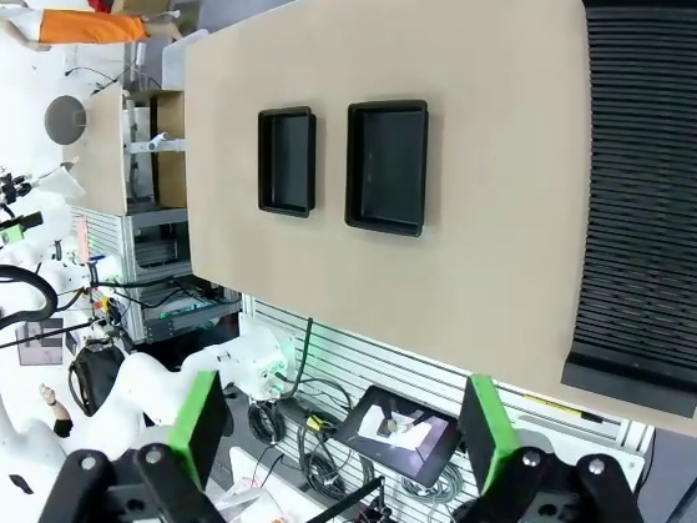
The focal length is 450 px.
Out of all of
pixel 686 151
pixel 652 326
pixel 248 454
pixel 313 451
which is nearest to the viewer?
pixel 686 151

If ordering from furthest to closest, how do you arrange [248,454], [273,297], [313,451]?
1. [248,454]
2. [313,451]
3. [273,297]

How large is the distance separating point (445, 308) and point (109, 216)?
6.038 ft

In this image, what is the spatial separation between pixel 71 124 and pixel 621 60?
89.45 inches

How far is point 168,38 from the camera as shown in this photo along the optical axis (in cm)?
266.2

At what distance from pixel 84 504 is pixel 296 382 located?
1.000 metres

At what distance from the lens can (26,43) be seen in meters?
1.806

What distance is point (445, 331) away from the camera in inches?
25.49

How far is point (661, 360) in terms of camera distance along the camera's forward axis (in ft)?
1.380

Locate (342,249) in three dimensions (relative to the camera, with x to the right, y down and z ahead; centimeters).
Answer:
(-1.0, -2.1, 75.7)

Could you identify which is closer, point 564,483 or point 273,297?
point 564,483

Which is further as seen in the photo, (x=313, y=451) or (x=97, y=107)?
(x=97, y=107)

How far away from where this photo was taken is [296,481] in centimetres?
119.0

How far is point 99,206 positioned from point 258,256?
1510mm

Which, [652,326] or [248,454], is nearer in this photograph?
[652,326]

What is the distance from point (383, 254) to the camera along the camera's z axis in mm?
700

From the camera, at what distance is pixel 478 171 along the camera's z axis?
1.867ft

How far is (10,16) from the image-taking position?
65.18 inches

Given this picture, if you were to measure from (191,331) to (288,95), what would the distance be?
2390 mm

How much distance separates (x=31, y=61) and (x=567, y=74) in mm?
3594

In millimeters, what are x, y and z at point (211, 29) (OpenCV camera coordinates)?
(-806, -1378, 2315)

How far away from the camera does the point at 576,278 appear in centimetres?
50.4

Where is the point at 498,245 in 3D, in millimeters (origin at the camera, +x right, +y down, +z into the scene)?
(198, -21, 569)
